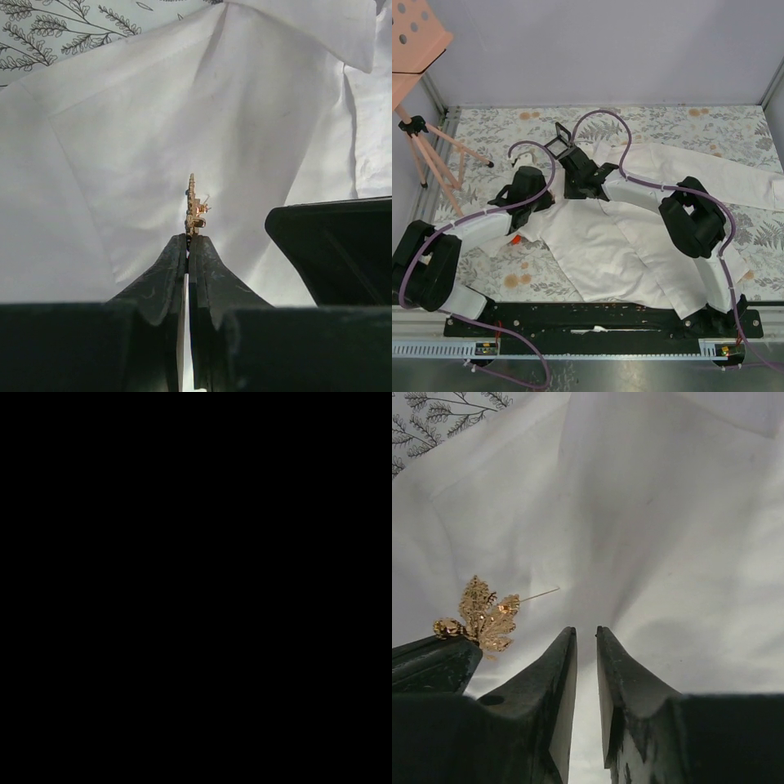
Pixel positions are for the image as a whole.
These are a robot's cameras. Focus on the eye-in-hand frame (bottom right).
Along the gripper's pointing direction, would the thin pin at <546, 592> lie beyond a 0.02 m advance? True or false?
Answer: true
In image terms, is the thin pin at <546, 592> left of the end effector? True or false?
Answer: true
